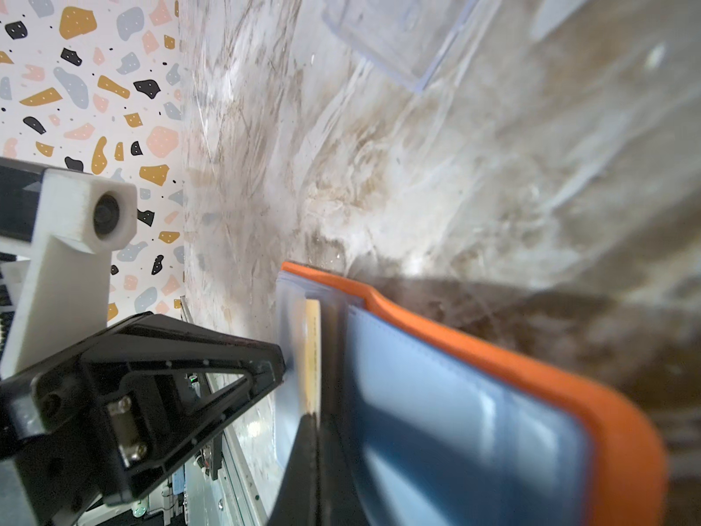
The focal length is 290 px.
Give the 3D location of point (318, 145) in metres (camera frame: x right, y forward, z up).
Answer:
(-0.015, 0.129, 0.048)

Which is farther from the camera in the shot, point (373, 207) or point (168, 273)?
point (168, 273)

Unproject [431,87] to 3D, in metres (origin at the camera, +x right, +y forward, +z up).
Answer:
(0.021, 0.081, 0.044)

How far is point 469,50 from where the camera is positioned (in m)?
0.072

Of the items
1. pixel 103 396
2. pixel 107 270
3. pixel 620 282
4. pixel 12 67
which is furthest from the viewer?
pixel 12 67

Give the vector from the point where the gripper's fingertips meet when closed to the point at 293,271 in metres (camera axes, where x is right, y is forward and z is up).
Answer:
(-0.018, 0.055, 0.046)

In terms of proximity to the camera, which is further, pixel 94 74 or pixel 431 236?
pixel 94 74

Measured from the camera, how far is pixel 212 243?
323 millimetres

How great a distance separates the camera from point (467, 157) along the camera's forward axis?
74 mm

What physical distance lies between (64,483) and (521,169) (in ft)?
0.580

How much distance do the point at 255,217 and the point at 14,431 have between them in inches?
5.80

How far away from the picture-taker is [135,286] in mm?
582

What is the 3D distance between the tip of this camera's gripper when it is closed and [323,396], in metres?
0.019

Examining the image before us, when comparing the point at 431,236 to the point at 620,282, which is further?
the point at 431,236

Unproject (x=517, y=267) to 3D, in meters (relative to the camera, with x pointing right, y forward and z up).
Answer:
(0.035, 0.066, -0.001)

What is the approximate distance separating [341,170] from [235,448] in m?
0.279

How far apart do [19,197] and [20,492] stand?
0.332ft

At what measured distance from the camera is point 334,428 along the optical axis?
0.281ft

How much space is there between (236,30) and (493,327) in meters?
0.263

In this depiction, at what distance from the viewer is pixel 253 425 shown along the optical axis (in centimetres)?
22.3

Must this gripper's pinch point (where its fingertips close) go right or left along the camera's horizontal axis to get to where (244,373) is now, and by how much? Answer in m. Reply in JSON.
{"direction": "left", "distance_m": 0.037}

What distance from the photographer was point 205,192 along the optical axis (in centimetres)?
34.8

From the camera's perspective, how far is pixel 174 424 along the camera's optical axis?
137mm

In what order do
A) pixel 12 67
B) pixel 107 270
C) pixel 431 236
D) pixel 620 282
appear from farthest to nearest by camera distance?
pixel 12 67 → pixel 107 270 → pixel 431 236 → pixel 620 282

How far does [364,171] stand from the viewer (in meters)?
0.104

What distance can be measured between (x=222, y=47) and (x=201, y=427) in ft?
0.934

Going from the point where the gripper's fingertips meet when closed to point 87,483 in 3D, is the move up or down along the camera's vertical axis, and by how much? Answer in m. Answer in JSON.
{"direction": "down", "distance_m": 0.035}
